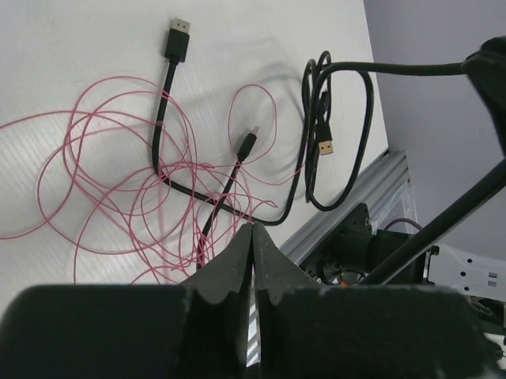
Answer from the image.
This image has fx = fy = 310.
With the gripper as reference, the black USB plug at x=178, y=39 sits to the left.
The distance between the lens and the black USB plug at x=178, y=39 is 29.7 centimeters.
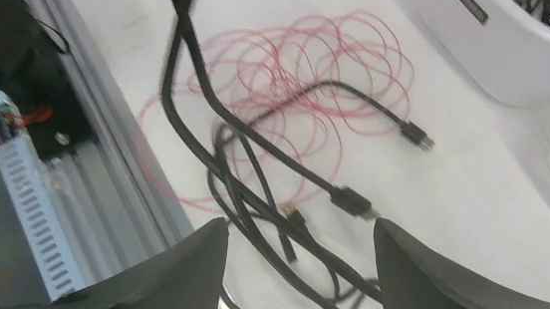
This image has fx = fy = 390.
With the gripper as reference, the small plug at x=412, y=132 sits to the right.
The distance between the lens and the small plug at x=412, y=132 is 46.0 centimeters.
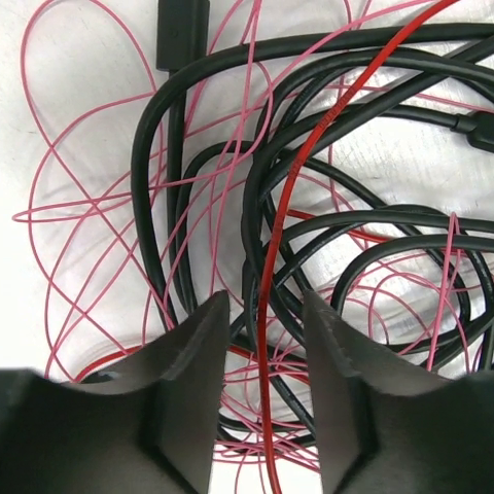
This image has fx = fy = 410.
With the gripper as reference, the black USB plug at x=491, y=133 sits to the right.
The distance between the lens and the black USB plug at x=491, y=133 is 16.4 centimeters.
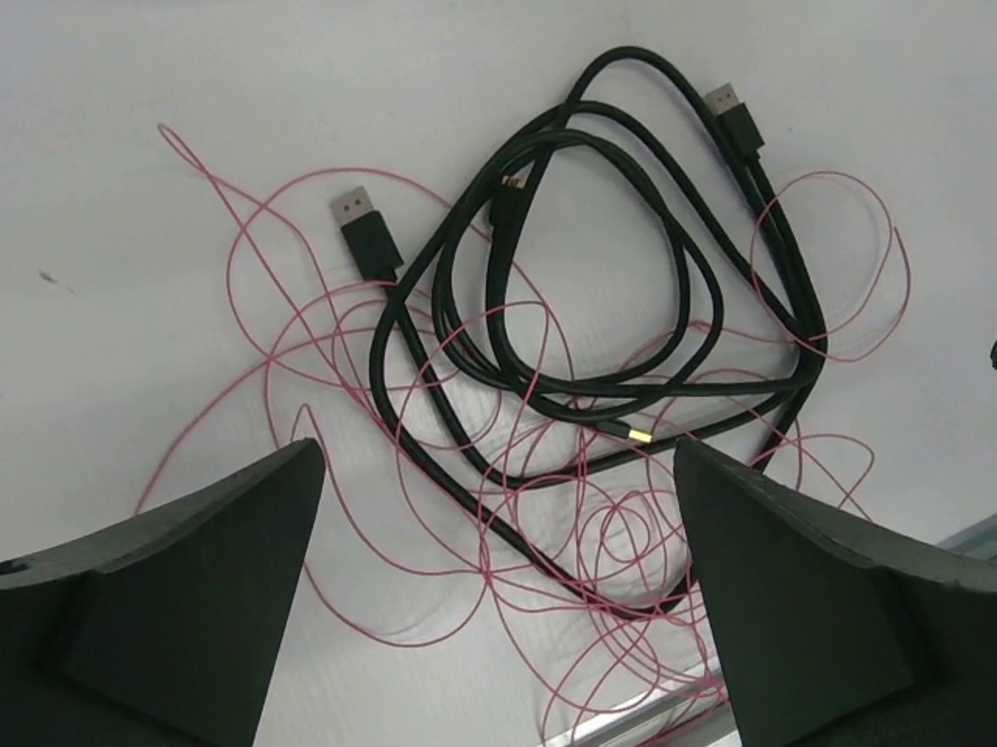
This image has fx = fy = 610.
With the gripper as reference, the black USB plug at x=362, y=224 sits to the left.
The distance between the lens and the black USB plug at x=362, y=224 is 27.4 centimeters.
